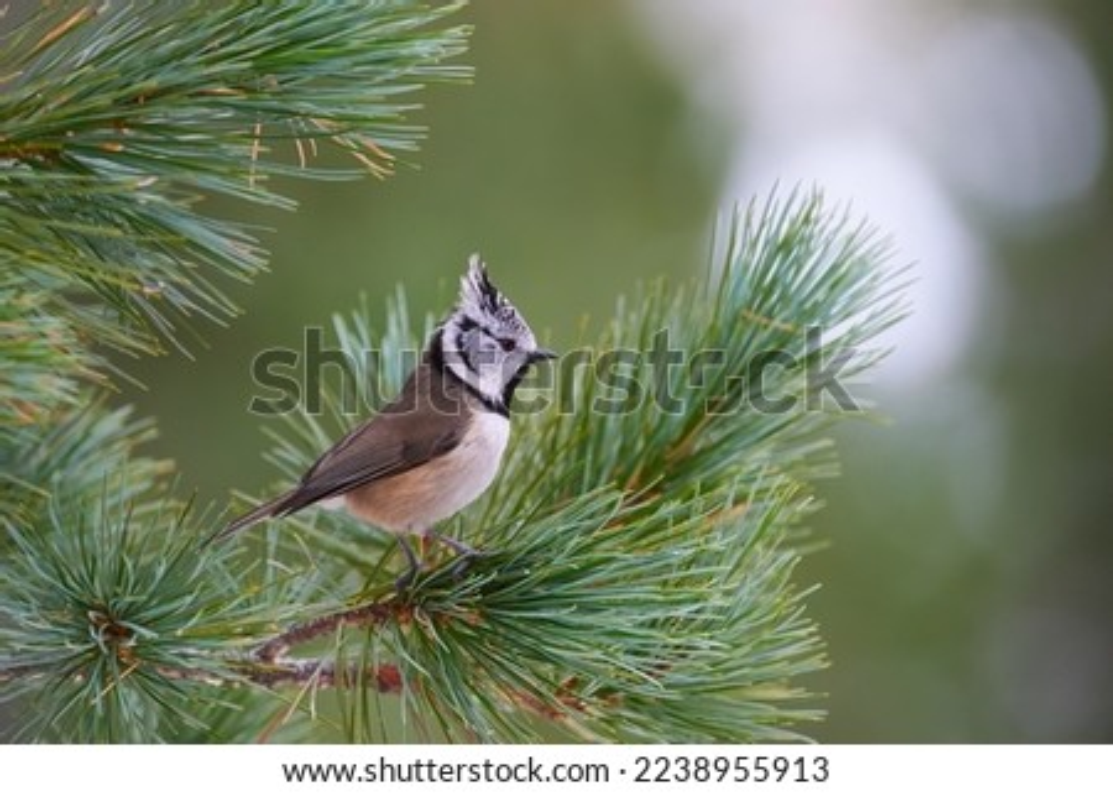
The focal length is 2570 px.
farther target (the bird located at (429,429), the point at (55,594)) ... The bird located at (429,429).
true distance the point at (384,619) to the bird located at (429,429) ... 15.3 cm.
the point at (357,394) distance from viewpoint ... 74.4 cm.
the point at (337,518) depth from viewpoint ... 74.8 cm.
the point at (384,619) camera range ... 64.6 cm.
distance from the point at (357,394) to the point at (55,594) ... 14.2 cm.
